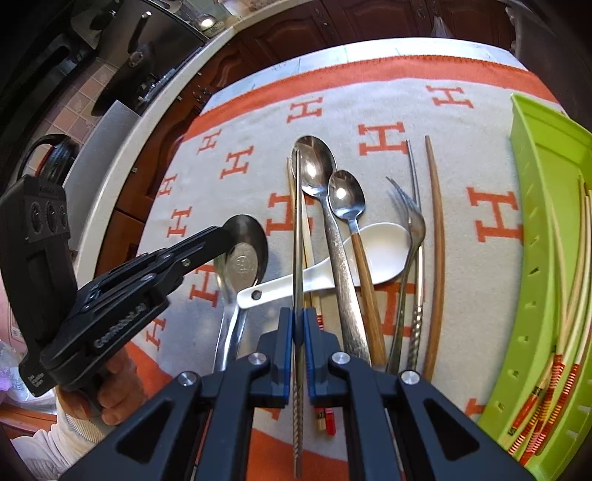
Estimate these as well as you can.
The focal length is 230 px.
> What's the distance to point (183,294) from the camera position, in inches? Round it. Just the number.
9
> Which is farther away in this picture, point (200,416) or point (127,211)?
point (127,211)
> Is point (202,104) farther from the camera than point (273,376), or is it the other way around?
point (202,104)
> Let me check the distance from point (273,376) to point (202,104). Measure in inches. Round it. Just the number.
27
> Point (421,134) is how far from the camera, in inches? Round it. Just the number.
6
